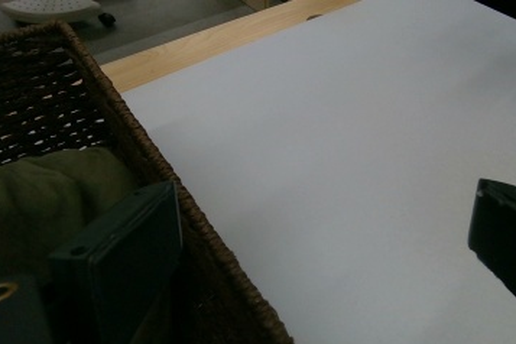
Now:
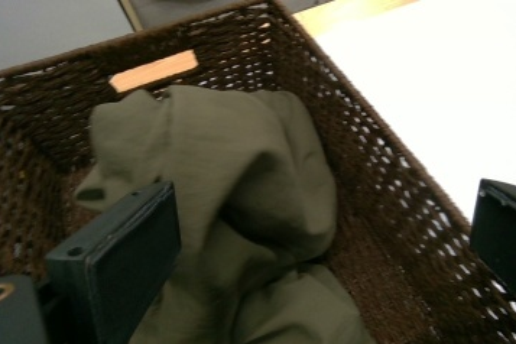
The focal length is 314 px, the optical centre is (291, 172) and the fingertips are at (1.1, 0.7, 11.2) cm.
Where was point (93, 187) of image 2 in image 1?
out of view
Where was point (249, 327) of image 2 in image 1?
out of view
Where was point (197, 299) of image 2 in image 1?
out of view
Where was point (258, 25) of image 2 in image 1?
[54, 62]
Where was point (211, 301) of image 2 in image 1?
out of view
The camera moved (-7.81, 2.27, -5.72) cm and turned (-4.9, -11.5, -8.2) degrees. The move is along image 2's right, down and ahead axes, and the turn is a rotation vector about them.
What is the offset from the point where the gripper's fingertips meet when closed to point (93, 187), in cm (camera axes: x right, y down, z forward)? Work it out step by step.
Match in image 1: out of view, so can't triangulate
Estimated depth: about 21.2 cm
Right of the camera = (x - centre x) * depth / focal length = (93 - 291) * 21.2 / 314 = -13.4 cm
Down from the camera = (y - centre y) * depth / focal length = (187 - 172) * 21.2 / 314 = 1.0 cm
Offset = (right, down, depth) - fingertips = (-13.4, 1.0, 21.2) - (1.1, 0.7, 11.2) = (-14.5, 0.3, 10.0) cm
Between the fingers? no
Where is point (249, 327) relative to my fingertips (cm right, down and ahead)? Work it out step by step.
Match in image 1: out of view, so can't triangulate
Estimated depth: about 17.9 cm
Right of the camera = (x - centre x) * depth / focal length = (249 - 291) * 17.9 / 314 = -2.4 cm
Down from the camera = (y - centre y) * depth / focal length = (327 - 172) * 17.9 / 314 = 8.8 cm
Offset = (right, down, depth) - fingertips = (-2.4, 8.8, 17.9) - (1.1, 0.7, 11.2) = (-3.5, 8.1, 6.7) cm
Between the fingers? no
